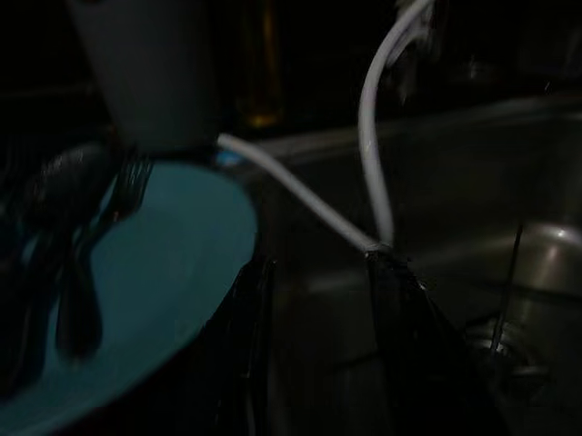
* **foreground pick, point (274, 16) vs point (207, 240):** Point (207, 240)
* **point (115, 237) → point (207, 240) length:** 6.4 cm
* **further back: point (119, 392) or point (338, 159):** Point (338, 159)
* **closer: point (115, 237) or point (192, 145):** Point (115, 237)
